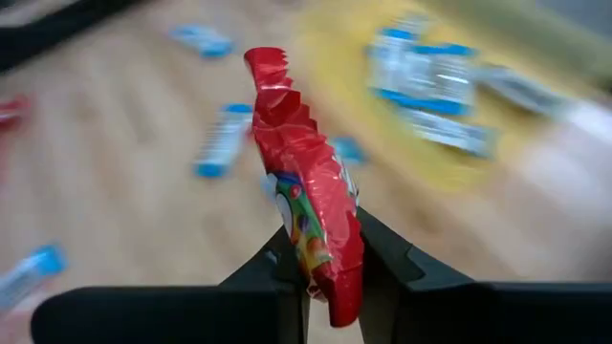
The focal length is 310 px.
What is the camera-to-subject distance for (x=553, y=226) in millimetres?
260

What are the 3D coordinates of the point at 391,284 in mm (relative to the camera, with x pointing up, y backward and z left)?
(-23, -63, -18)

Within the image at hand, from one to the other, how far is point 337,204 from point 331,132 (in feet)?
0.881

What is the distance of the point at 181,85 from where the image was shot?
15.88 inches

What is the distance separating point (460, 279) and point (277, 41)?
0.409 m

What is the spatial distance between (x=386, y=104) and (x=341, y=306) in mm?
305

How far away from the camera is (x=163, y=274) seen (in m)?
0.288

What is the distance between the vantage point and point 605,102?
1.011 ft

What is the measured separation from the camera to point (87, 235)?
31.9 cm

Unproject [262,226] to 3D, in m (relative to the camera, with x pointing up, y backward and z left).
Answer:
(-0.055, -0.297, 0.039)

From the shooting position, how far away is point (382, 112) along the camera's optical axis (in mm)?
338

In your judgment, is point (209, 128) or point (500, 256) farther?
point (209, 128)

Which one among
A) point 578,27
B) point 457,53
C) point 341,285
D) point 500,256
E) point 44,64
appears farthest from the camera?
point 44,64

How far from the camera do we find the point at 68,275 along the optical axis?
0.300 meters

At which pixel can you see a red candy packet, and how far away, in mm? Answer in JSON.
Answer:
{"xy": [305, 182], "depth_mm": 74}

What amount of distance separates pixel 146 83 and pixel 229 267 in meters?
0.281

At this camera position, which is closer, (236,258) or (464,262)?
(464,262)

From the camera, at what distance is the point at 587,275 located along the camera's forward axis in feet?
0.786
